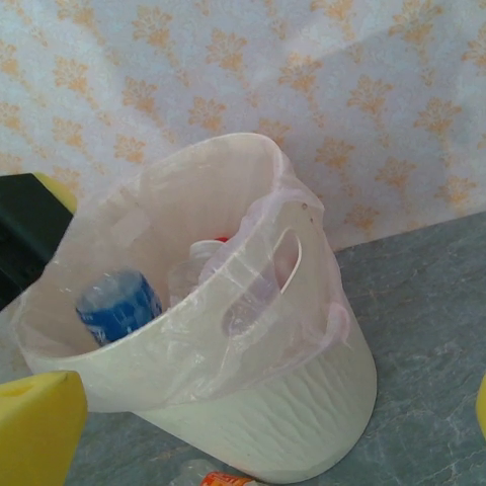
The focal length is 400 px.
If this photo were flipped vertically, which side would the blue-labelled bottle near [117, 303] be on, right or left? left
Hit the blue-labelled bottle near [117, 303] from its right side, as seen in the image: would it move toward the picture's middle? no
